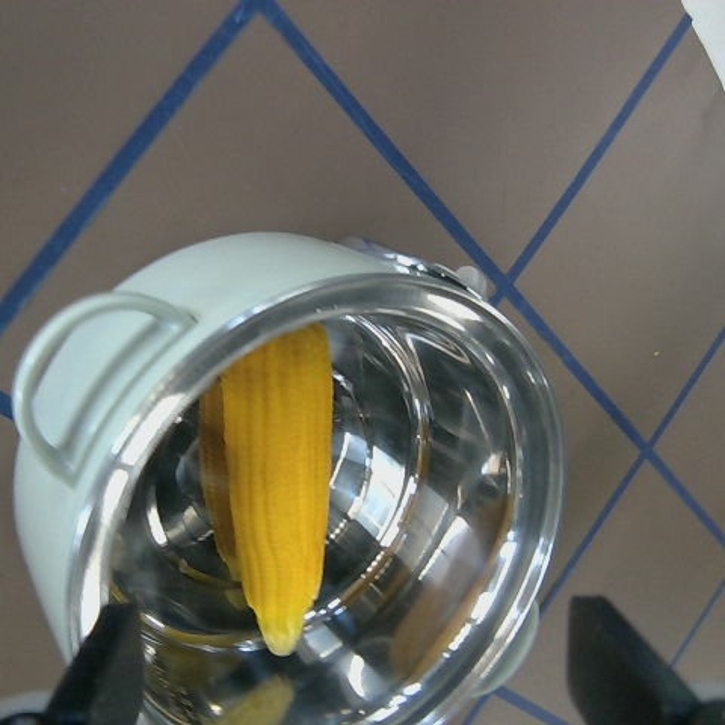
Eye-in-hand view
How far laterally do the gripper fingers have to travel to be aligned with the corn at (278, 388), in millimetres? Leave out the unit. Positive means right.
-19
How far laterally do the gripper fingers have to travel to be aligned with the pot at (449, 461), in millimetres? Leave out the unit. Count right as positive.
+71
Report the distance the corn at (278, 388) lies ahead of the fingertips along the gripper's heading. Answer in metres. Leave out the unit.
0.148
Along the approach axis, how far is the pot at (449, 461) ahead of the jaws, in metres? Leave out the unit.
0.217
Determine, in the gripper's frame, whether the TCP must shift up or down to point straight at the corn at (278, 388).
up
